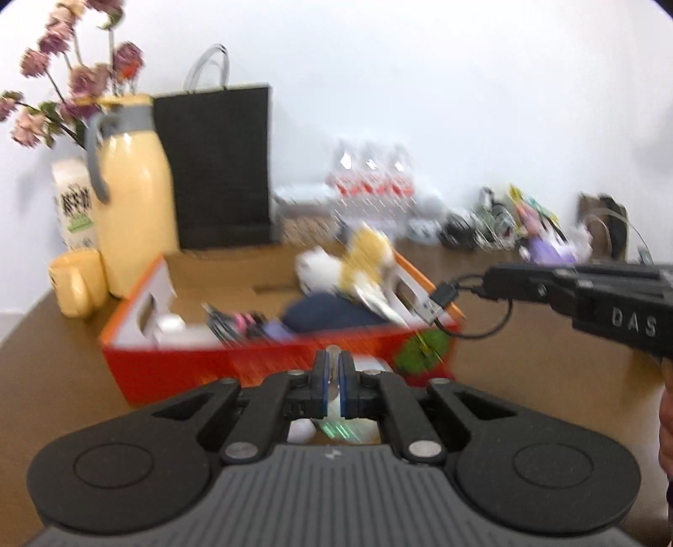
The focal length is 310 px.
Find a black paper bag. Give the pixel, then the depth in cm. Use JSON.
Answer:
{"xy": [219, 168], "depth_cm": 51.9}

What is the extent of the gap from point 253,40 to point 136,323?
60.4cm

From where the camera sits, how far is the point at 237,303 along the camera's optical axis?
0.428 metres

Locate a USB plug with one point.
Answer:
(438, 301)

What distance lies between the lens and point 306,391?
9.7 cm

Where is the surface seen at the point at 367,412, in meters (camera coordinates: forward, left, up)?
(0.095, -0.011, -0.043)

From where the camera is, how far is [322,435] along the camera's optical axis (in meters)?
0.235

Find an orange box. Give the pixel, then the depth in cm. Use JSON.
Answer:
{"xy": [261, 362], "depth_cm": 24.2}

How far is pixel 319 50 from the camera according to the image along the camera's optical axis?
21.71 inches

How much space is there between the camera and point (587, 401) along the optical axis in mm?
246

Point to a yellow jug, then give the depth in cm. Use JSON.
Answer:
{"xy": [131, 198], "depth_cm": 37.3}

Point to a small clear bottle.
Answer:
(333, 354)

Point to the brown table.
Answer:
[63, 358]

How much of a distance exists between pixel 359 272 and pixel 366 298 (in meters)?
0.074

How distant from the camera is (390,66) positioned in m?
0.596

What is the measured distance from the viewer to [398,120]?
25.85 inches

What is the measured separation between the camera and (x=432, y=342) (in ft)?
0.908

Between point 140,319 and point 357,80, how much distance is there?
633 mm

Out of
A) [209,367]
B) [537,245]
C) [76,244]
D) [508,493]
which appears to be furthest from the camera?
[537,245]

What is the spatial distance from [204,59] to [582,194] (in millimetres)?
1262

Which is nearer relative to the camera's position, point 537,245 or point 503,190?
point 537,245

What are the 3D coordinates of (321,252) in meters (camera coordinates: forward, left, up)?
(0.448, 0.019, 0.040)

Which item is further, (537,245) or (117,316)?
(537,245)
